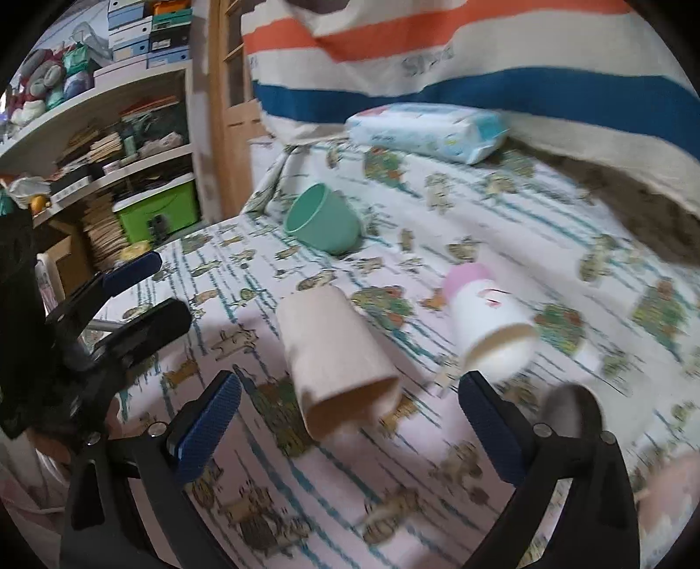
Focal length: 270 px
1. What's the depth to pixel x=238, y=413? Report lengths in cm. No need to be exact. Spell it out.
Twenty centimetres.
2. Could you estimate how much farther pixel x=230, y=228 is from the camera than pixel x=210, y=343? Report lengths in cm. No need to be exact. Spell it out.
Twenty-three centimetres.
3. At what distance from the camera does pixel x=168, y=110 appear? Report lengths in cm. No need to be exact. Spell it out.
Eighty-three centimetres.
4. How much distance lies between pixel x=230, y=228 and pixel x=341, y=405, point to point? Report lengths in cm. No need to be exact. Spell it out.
Forty-two centimetres.
